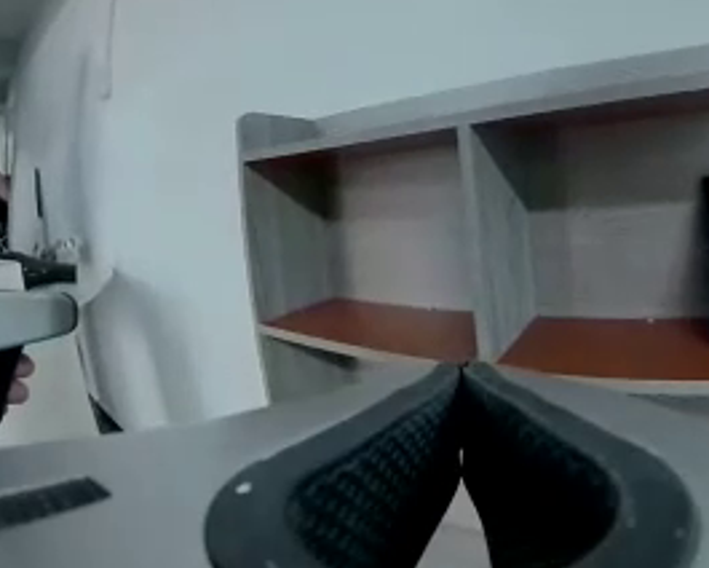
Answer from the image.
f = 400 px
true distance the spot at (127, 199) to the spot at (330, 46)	86 centimeters
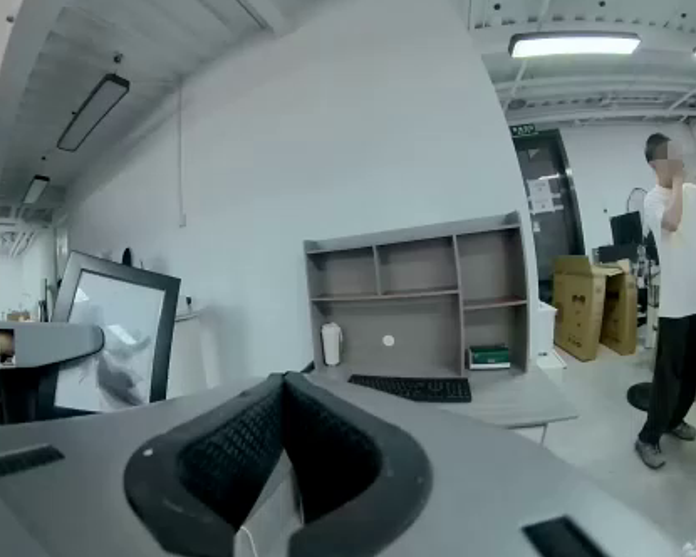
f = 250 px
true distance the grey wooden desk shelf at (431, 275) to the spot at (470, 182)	43 centimeters
